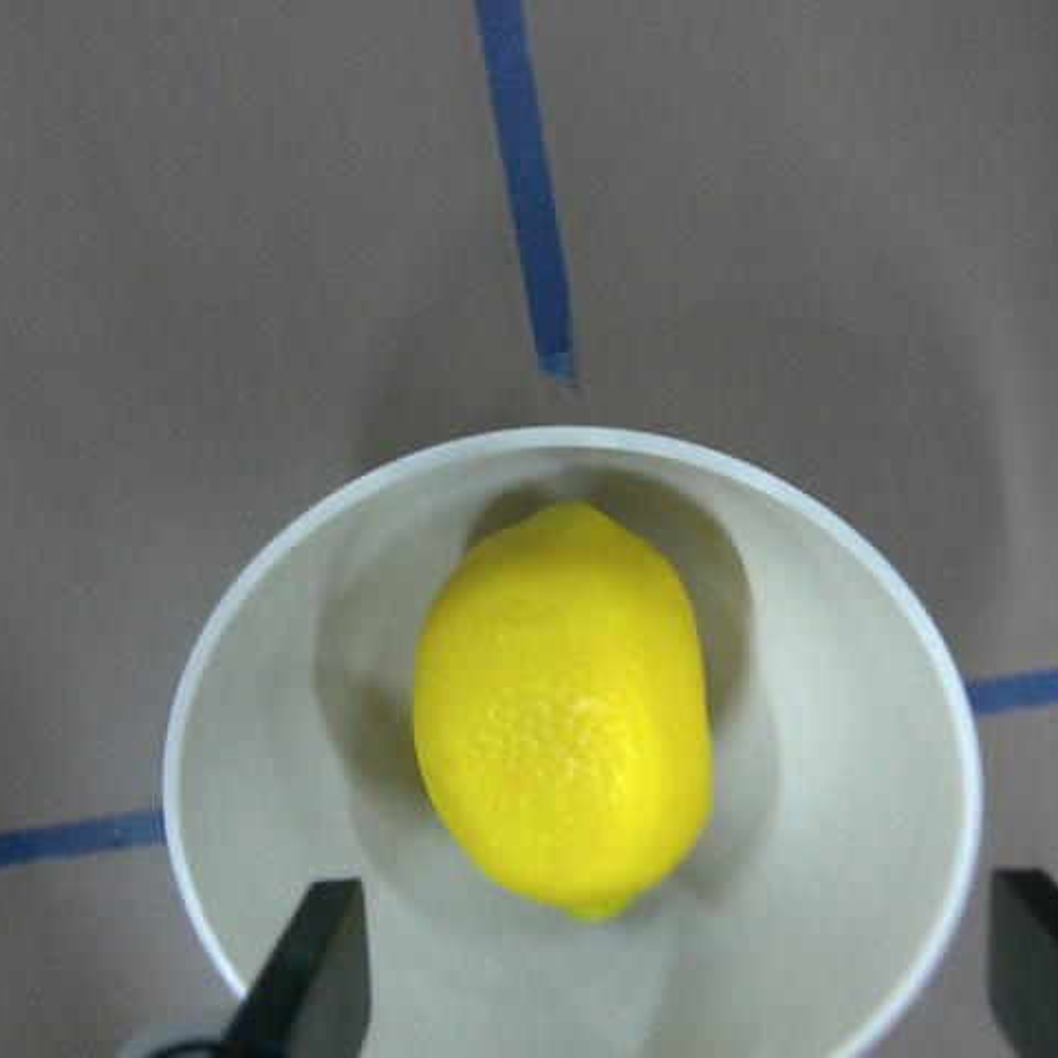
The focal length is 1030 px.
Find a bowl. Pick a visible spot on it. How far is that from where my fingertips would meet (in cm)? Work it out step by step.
Where the fingertips would meet: at (670, 898), depth ≈ 16.0 cm
Bowl: at (803, 924), depth ≈ 22.8 cm
Forward = object depth - fingertip depth = 22.8 - 16.0 = 6.8 cm
Right of the fingertips ≈ 3.5 cm
Down from the fingertips ≈ 3.1 cm
Distance = √(forward² + right² + down²) = √(6.8² + 3.5² + 3.1²) = 8.3 cm
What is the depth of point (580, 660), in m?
0.195
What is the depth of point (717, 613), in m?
0.247
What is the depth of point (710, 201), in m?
0.227
